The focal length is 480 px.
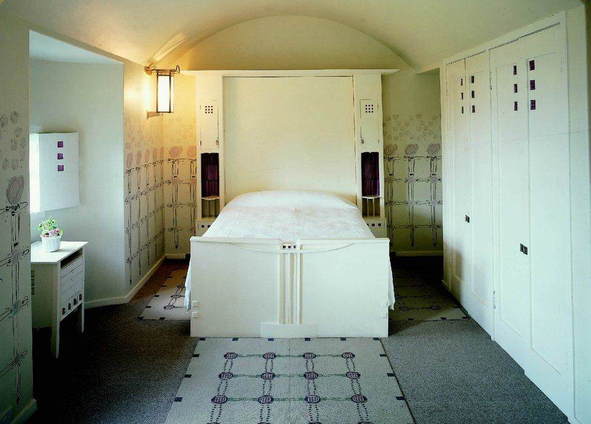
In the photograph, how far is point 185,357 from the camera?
10.1ft

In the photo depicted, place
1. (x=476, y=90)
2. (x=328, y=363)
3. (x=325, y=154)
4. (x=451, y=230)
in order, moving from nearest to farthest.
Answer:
(x=328, y=363) < (x=476, y=90) < (x=451, y=230) < (x=325, y=154)

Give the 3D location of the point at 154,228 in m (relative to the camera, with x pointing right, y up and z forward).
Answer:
(-1.50, -0.17, 5.09)

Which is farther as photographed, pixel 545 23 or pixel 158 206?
pixel 158 206

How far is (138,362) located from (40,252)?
3.26ft

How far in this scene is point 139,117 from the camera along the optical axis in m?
4.36

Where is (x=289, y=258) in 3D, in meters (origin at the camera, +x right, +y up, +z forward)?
(-0.04, -0.32, 3.32)

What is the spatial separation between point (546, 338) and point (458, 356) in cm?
60

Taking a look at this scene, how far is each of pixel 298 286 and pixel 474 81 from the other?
201 cm

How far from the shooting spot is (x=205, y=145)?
5.11 metres

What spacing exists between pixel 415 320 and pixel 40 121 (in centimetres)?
328

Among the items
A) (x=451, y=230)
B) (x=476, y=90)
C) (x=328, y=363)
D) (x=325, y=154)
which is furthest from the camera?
(x=325, y=154)

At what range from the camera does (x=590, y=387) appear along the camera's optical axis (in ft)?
7.29

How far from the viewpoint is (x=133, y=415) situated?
243 cm

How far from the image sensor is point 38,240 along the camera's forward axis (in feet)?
11.9

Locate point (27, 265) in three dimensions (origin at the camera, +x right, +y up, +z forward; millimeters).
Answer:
(-1361, -272, 2432)

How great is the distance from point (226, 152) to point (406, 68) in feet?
7.28

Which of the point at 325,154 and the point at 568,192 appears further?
the point at 325,154

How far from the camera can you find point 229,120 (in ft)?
17.0

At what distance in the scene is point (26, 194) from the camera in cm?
241

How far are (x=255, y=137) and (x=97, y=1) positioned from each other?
2513 millimetres

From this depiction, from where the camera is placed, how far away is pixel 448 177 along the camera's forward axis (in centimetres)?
419

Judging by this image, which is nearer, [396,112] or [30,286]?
[30,286]
